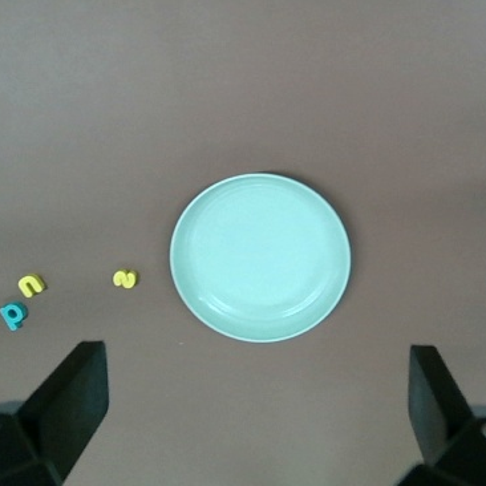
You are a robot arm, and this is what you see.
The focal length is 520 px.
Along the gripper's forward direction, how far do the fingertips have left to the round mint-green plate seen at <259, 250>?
Roughly 41.3 cm.
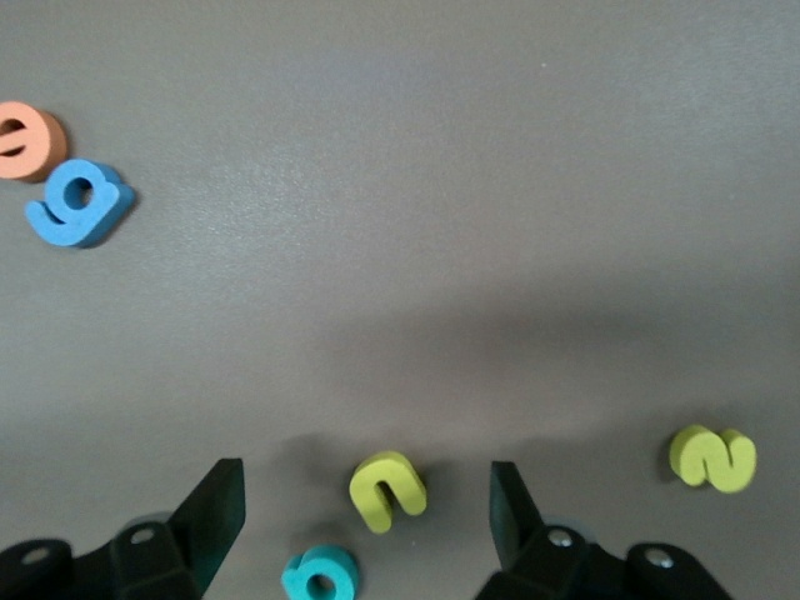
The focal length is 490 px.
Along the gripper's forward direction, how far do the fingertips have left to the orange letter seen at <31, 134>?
Roughly 1.9 cm.
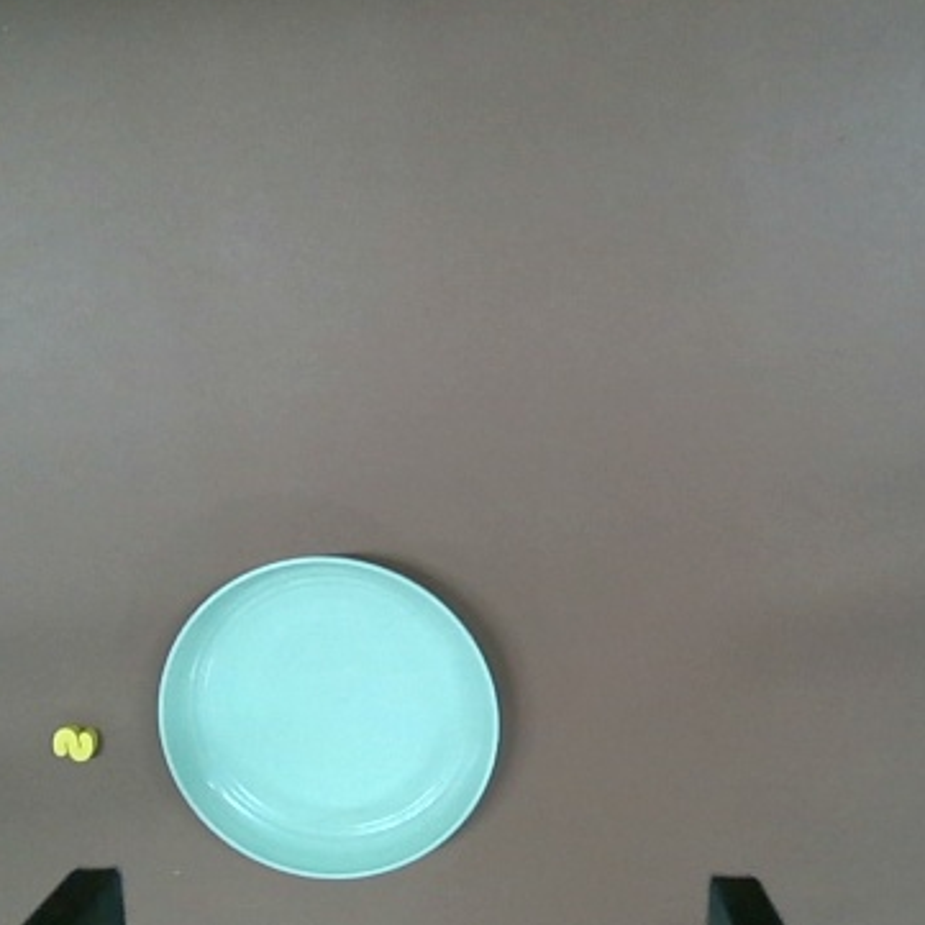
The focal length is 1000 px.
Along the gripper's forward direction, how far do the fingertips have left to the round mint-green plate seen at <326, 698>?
Roughly 42.1 cm.
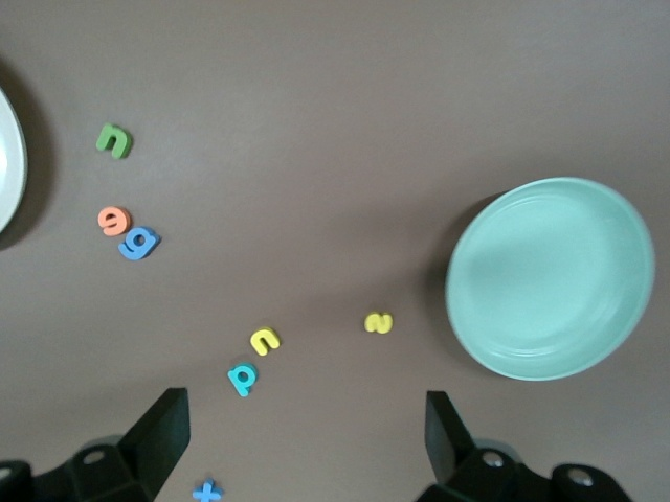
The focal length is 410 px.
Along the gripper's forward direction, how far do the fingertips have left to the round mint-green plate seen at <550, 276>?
Roughly 23.4 cm.
